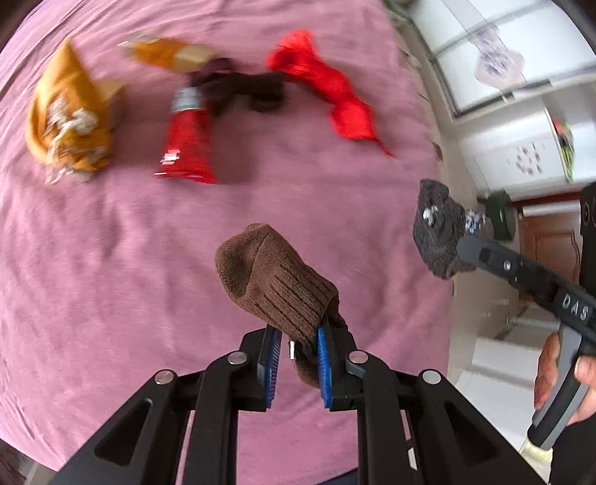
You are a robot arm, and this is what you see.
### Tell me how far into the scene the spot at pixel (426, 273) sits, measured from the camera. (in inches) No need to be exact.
About 11 inches.

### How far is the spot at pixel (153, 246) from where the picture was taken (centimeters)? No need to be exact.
About 17 centimeters.

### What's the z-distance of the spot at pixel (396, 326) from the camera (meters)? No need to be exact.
About 0.26 meters.

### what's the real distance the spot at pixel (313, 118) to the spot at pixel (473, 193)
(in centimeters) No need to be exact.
About 159 centimeters.

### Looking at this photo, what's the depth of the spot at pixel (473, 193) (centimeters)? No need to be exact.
About 129 centimeters.

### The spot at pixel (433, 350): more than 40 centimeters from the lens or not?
Nope.

